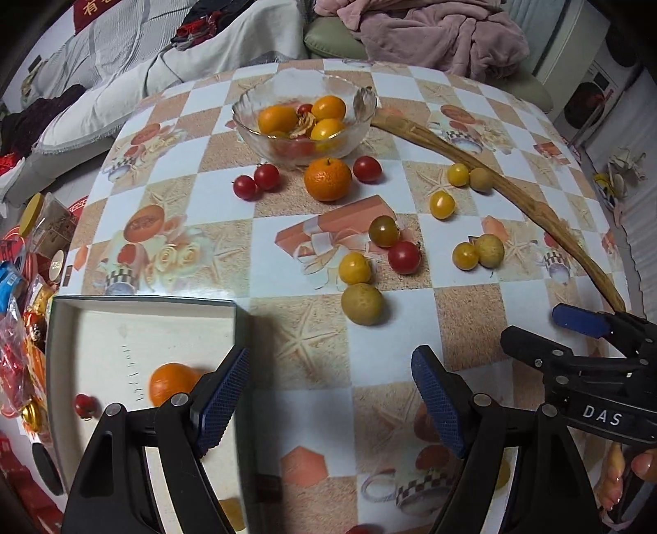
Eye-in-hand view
Is the surface at (403, 425) further back in the scene than the surface at (153, 190)? Answer: No.
Estimate the distance from the camera to the surface at (391, 461). Give it in inches. Answer: 5.3
How far is the surface at (306, 413) from me, looking through this camera in inches? Answer: 5.8
From the camera, how far is the surface at (377, 148) in inches? Answer: 8.7
Taking depth into account, what's the distance between the surface at (306, 413) and the surface at (385, 93) in inches? Answer: 14.1
How much is the distance from the surface at (165, 171) to the surface at (391, 461) in inches? Answer: 13.1
Which object, the surface at (165, 171) or the surface at (385, 93), has more distance to the camera? Answer: surface at (385, 93)
The surface at (377, 148) to the surface at (153, 190), how far in inches? Answer: 9.1
